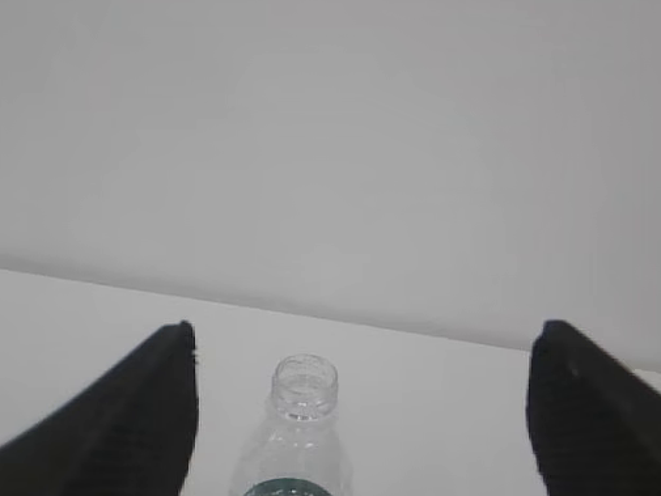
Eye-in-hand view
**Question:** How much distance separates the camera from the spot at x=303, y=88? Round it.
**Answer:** around 0.53 m

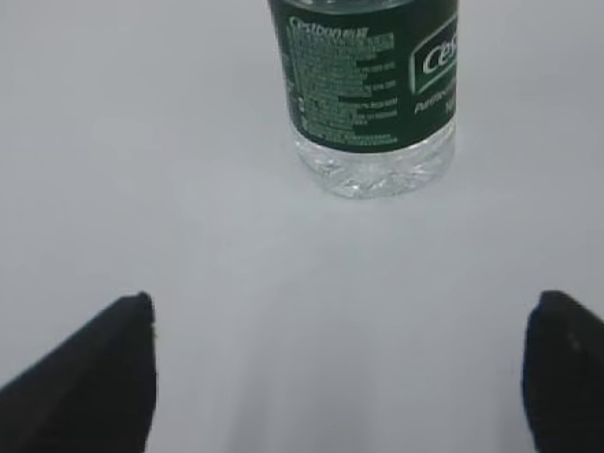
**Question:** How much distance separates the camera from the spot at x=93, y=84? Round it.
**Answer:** around 0.30 m

